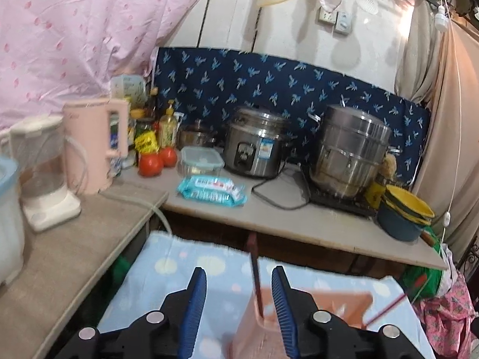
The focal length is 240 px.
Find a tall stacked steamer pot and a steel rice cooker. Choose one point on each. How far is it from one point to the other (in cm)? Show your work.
Tall stacked steamer pot: pixel (352, 157), depth ≈ 72.7 cm
Steel rice cooker: pixel (257, 146), depth ≈ 83.7 cm
Difference across the image ≈ 32.7 cm
Depth difference = 83.7 - 72.7 = 11.0 cm
Total distance = √(difference across the image² + depth difference²) = √(32.7² + 11.0²) = 34.5 cm
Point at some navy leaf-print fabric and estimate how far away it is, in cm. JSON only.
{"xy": [275, 77], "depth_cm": 95.4}
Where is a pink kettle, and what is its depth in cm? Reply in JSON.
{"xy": [92, 146], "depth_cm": 49.2}
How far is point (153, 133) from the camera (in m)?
0.882
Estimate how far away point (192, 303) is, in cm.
8.9
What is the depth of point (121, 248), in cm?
41.9
